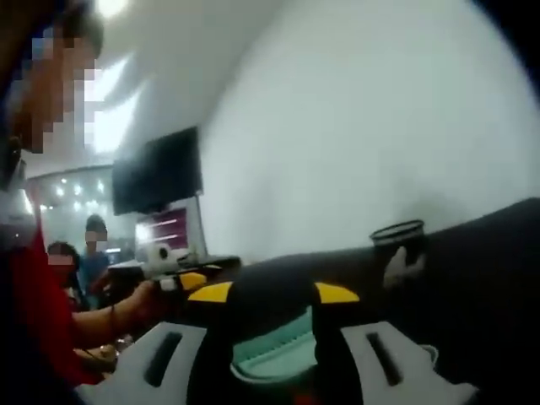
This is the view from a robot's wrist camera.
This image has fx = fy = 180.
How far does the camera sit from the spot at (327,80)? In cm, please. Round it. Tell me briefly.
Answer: The estimated depth of the spot at (327,80) from the camera is 60 cm.
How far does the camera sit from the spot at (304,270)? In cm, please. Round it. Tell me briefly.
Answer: The estimated depth of the spot at (304,270) from the camera is 51 cm.
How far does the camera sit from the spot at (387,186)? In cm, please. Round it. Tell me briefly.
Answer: The estimated depth of the spot at (387,186) from the camera is 50 cm.
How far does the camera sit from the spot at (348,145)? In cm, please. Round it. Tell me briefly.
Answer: The estimated depth of the spot at (348,145) from the camera is 59 cm.
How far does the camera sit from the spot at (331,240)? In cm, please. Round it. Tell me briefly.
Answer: The estimated depth of the spot at (331,240) from the camera is 72 cm.
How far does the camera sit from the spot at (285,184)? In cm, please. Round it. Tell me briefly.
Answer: The estimated depth of the spot at (285,184) from the camera is 90 cm.
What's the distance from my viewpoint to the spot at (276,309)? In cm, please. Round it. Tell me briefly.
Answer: The distance from the camera to the spot at (276,309) is 28 cm.
